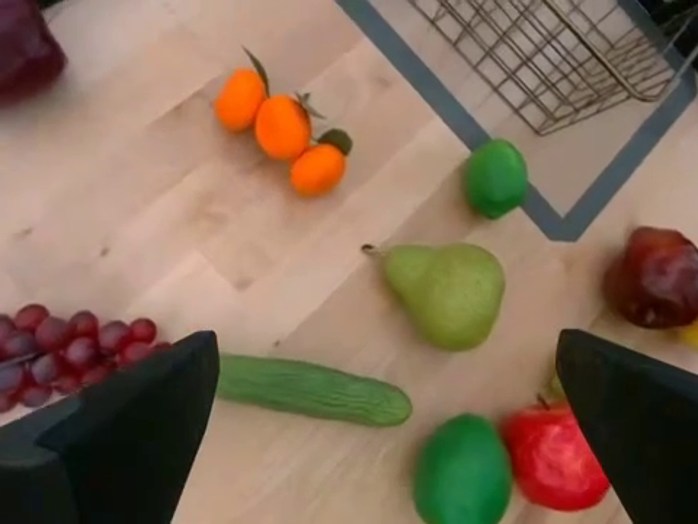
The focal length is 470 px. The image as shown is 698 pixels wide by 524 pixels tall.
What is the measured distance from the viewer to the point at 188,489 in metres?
0.317

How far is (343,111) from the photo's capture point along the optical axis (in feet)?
1.307

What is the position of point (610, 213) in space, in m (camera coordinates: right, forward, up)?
(0.254, 0.456, 0.047)

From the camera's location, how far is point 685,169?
19.40 inches

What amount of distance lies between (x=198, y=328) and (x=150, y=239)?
73mm

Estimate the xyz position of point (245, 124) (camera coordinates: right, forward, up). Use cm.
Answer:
(-7.6, 34.5, 10.1)

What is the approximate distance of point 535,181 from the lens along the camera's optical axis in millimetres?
439

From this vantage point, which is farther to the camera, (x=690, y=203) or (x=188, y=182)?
(x=690, y=203)

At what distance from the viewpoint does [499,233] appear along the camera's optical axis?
0.419 meters

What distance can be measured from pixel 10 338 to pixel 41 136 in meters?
0.148

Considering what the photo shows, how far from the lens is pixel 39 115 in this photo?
33.3 cm

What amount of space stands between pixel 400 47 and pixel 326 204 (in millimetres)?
167

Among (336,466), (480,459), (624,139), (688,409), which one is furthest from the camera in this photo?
(624,139)

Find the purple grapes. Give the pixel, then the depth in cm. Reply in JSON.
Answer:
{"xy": [28, 357], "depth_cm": 26.9}

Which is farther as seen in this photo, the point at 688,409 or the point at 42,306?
the point at 42,306

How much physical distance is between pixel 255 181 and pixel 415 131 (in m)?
0.148

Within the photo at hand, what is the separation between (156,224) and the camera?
0.342m

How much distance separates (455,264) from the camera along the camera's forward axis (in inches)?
13.20
